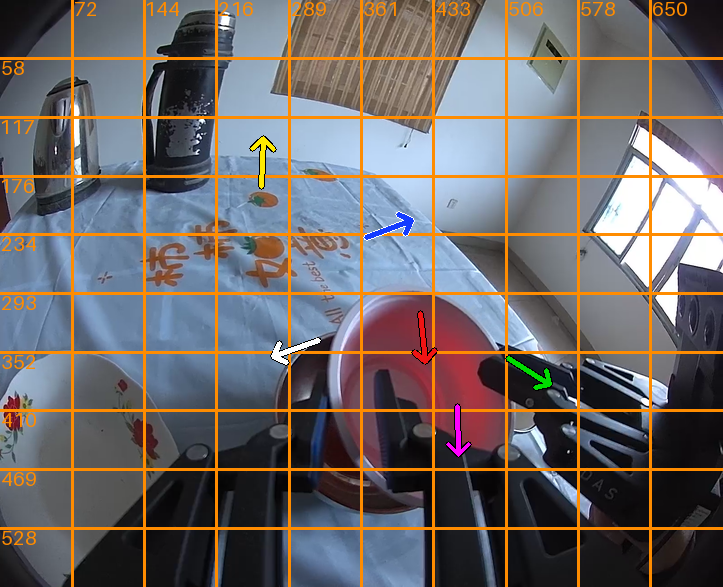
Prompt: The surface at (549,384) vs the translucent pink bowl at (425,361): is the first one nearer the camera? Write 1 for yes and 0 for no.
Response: 1

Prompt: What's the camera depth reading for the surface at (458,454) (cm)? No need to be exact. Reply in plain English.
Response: Somewhere near 7cm.

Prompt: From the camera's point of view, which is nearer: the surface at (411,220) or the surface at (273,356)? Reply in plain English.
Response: The nearer one is the surface at (273,356).

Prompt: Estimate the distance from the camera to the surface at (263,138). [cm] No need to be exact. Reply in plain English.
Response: Estimated at 141cm.

